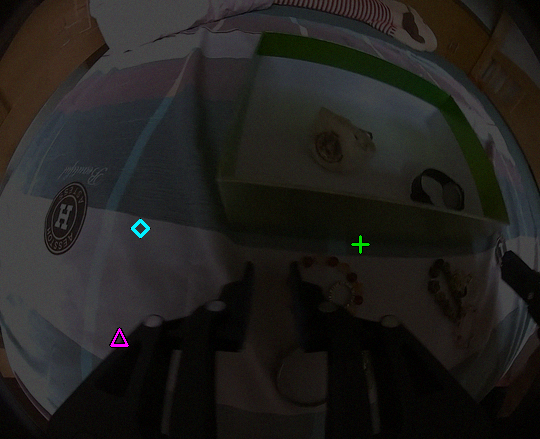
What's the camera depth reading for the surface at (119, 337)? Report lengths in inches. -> 4.3
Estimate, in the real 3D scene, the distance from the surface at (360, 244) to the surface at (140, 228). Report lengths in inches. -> 7.0
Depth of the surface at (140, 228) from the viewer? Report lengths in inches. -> 5.7
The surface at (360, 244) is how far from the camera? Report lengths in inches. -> 6.1
